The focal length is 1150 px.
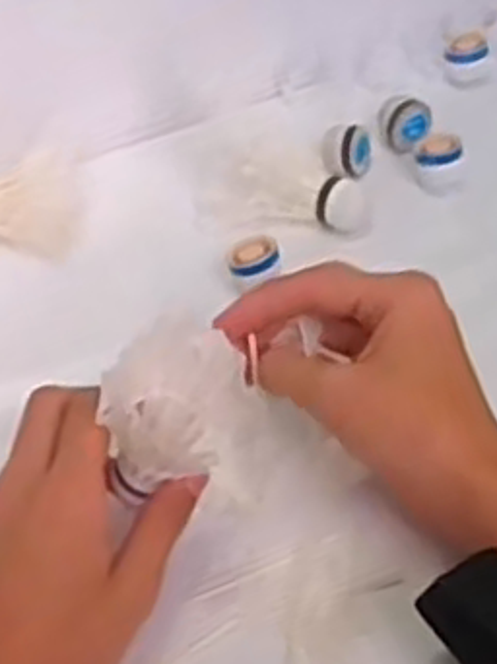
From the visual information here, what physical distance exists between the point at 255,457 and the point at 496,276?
0.576 ft

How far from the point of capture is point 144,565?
1.382 ft

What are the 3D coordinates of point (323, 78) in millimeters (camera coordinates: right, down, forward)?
(45, -151, 730)

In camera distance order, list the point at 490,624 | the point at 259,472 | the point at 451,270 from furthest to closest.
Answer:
1. the point at 451,270
2. the point at 259,472
3. the point at 490,624

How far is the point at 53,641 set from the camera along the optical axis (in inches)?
15.40

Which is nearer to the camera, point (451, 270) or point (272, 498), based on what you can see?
point (272, 498)

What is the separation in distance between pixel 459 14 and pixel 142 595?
18.36 inches

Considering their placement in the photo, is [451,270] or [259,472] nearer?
[259,472]

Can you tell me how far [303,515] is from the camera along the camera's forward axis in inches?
19.01

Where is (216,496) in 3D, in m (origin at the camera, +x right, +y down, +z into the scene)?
(-0.014, 0.072, 0.498)

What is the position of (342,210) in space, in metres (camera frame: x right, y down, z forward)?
(0.049, -0.062, 0.614)

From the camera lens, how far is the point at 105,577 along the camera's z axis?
408 millimetres

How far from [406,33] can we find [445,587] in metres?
0.444

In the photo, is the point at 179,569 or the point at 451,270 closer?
the point at 179,569

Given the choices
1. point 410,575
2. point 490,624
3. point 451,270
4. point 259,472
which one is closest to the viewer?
point 490,624

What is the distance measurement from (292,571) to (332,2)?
0.406m

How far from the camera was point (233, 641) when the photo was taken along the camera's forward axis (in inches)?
17.29

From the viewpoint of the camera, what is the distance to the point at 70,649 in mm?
394

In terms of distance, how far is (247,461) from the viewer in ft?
1.678

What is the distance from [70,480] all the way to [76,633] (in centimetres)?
5.5

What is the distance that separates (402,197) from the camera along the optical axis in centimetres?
65.1

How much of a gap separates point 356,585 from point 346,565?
10mm

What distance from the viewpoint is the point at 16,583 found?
394 mm
